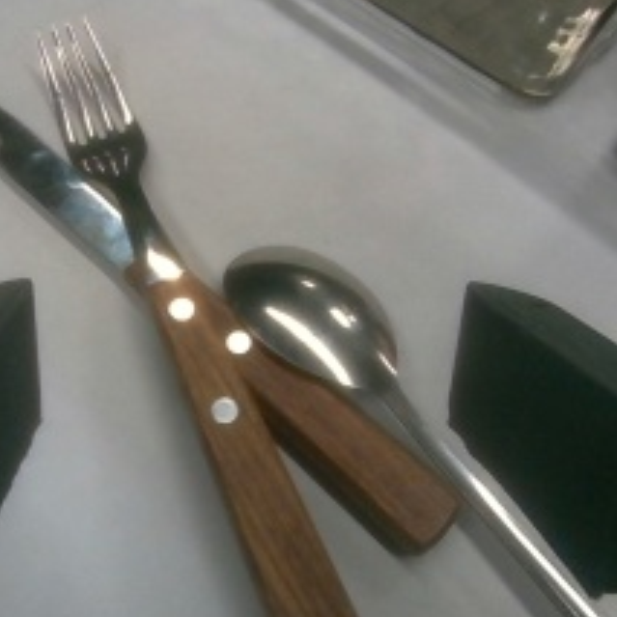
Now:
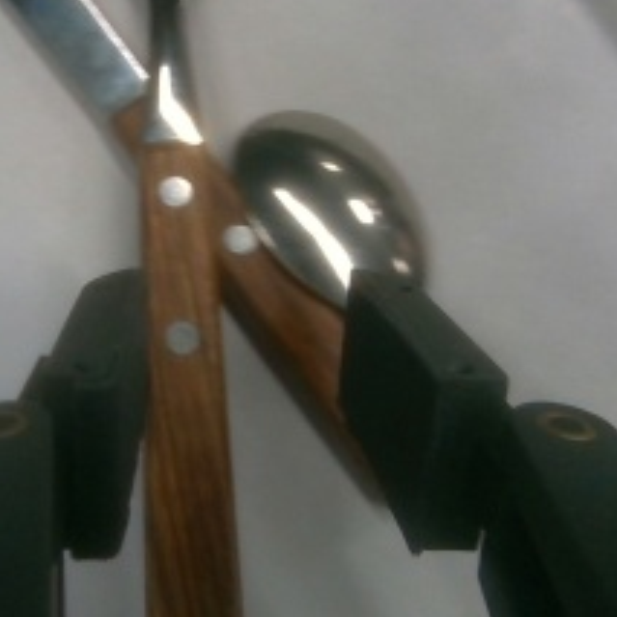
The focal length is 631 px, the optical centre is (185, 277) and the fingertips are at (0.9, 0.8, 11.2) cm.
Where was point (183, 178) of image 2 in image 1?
[185, 297]
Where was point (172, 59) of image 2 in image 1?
[147, 227]
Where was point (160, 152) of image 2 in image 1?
[161, 285]
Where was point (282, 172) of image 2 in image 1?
[267, 294]
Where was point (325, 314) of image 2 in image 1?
[325, 394]
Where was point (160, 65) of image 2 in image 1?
[141, 231]
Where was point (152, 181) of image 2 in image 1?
[162, 306]
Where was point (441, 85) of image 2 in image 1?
[377, 213]
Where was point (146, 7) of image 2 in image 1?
[116, 201]
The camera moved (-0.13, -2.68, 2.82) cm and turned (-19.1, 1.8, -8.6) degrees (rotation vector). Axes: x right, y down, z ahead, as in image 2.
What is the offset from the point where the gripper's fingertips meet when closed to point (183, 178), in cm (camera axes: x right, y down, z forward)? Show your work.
In image 1: (185, 297)
Lens distortion: small
Without the rotation = (185, 297) rotated by (19.1, -1.8, 8.6) degrees = (178, 80)
Parallax in y = 80 − 178 = -98 px
Pixels from centre = 80 − 277 = -197 px
Depth = (focal length × move down − pixels from centre × move ahead) ÷ parallax = (631 × (-2.68) − (-197) × 2.82) ÷ (-98) = (-1691.08 − (-555.54)) ÷ (-98) = -1135.54 ÷ (-98) = 11.6 cm
Right of the camera = (x − centre x) × depth ÷ focal length = (183 − 185) × 11.6 ÷ 631 = 0.0 cm
Down from the camera = (y − centre y) × depth ÷ focal length = (178 − 277) × 11.6 ÷ 631 = -1.8 cm
Offset = (right, down, depth) − fingertips = (0.0, -1.8, 11.6) − (0.9, 0.8, 11.2) = (-0.9, -2.6, 0.4) cm
Would the fingertips close on that exact spot? no
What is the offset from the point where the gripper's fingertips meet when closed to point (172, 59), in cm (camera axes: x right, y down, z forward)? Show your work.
In image 1: (147, 227)
Lens distortion: small
Without the rotation = (147, 227) rotated by (19.1, -1.8, 8.6) degrees = (148, -6)
Parallax in y = -6 − 59 = -65 px
Pixels from centre = -6 − 277 = -283 px
Depth = (focal length × move down − pixels from centre × move ahead) ÷ parallax = (631 × (-2.68) − (-283) × 2.82) ÷ (-65) = (-1691.08 − (-798.06)) ÷ (-65) = -893.02 ÷ (-65) = 13.7 cm
Right of the camera = (x − centre x) × depth ÷ focal length = (172 − 185) × 13.7 ÷ 631 = -0.3 cm
Down from the camera = (y − centre y) × depth ÷ focal length = (59 − 277) × 13.7 ÷ 631 = -4.7 cm
Offset = (right, down, depth) − fingertips = (-0.3, -4.7, 13.7) − (0.9, 0.8, 11.2) = (-1.2, -5.5, 2.5) cm
Would the fingertips close on that exact spot? no
